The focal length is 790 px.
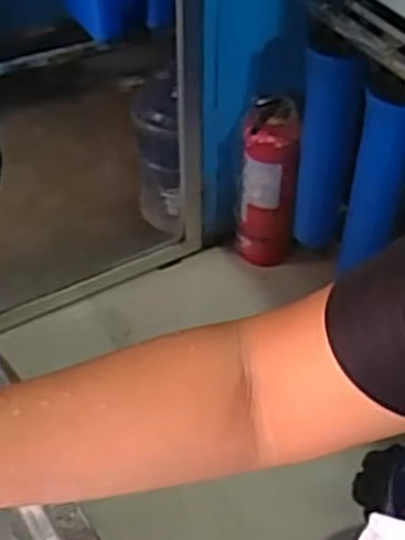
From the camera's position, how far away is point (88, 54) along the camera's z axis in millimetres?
2593

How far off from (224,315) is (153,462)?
5.245ft

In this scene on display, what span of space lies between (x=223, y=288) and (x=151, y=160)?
374 millimetres

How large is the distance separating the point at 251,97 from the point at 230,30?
184 millimetres

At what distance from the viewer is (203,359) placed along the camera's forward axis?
42.6cm

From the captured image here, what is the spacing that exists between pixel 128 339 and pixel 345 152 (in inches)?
27.58

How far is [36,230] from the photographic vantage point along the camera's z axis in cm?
220.9

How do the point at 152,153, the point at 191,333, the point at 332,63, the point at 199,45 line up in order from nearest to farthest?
the point at 191,333 → the point at 332,63 → the point at 199,45 → the point at 152,153

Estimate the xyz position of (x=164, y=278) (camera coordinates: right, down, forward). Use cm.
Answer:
(-9.4, 2.1, 201.3)

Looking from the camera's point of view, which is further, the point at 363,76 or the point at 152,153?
the point at 152,153

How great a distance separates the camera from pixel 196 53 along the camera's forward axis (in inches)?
70.86

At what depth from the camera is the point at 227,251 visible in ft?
6.83

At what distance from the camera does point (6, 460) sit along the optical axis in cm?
39.1

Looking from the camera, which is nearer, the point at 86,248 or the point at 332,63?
the point at 332,63

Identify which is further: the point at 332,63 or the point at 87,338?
the point at 87,338

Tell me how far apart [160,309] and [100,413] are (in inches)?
62.65

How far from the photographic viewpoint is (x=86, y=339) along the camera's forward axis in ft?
6.28

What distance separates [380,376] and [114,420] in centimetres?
13.6

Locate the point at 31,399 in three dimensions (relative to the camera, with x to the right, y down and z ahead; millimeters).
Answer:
(-85, 65, 403)

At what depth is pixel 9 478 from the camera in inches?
15.50

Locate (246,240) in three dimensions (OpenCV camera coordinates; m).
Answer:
(0.114, -0.075, 2.041)

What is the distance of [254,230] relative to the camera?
1.99m

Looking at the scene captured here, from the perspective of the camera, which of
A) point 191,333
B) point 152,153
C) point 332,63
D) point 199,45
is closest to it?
point 191,333
